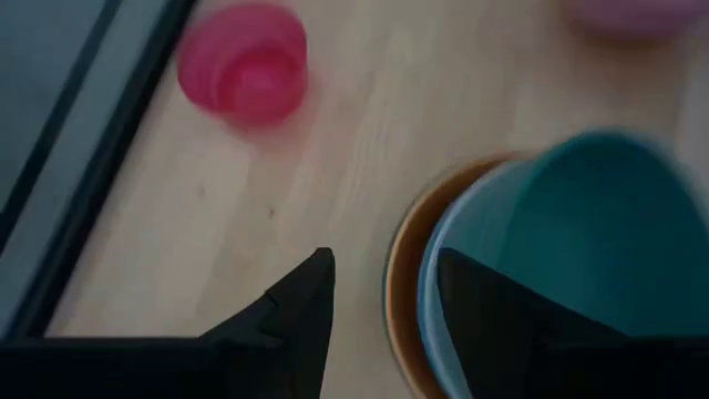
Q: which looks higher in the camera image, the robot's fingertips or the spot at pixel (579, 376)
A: the robot's fingertips
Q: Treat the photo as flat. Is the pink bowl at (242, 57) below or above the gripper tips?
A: above
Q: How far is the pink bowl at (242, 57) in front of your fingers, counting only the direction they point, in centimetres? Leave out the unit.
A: 28.3
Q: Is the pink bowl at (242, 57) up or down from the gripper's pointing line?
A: up
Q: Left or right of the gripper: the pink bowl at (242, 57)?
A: left
